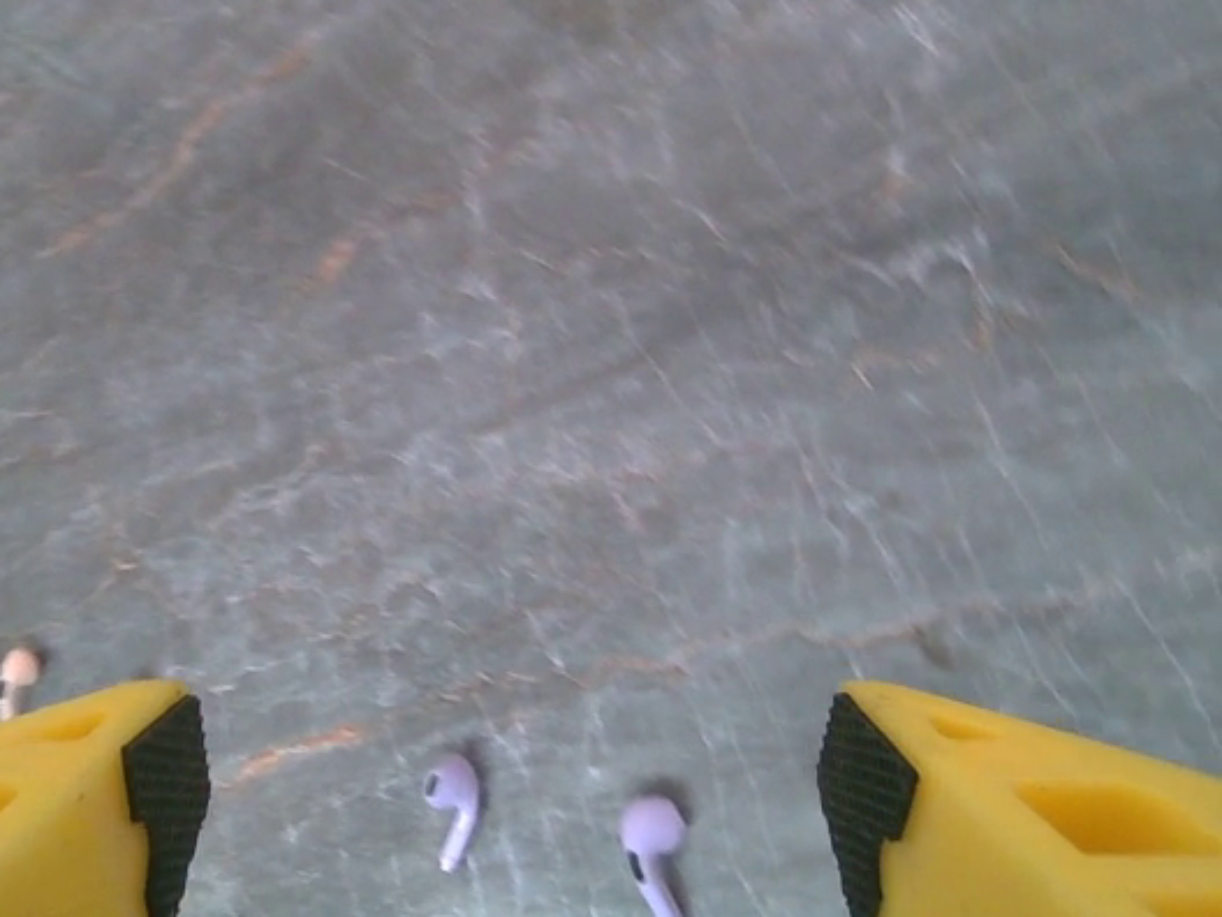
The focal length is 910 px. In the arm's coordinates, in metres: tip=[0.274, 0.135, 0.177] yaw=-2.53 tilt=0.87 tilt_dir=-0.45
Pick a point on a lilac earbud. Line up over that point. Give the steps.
Lilac earbud: pixel (450, 788)
Where the gripper would land: (828, 673)
Offset right in the image ≈ -0.104 m
Offset up in the image ≈ -0.033 m
Image right, in the arm's axes = (cos(yaw), sin(yaw)) = (cos(-2.53), sin(-2.53)) = (-0.819, -0.574)
Image up, in the arm's axes = (-sin(yaw), cos(yaw)) = (0.574, -0.819)
Move = offset right · image right + offset up · image up = -0.104 · (-0.819, -0.574) + (-0.033) · (0.574, -0.819) = (0.066, 0.087) m
Goal = tip + move = (0.274, 0.135) + (0.066, 0.087) = (0.340, 0.222) m
Distance to move = √(0.066² + 0.087²) = 0.109 m
Lined up before moving (within 0.02 m)? 0.109 ≥ 0.02, so no
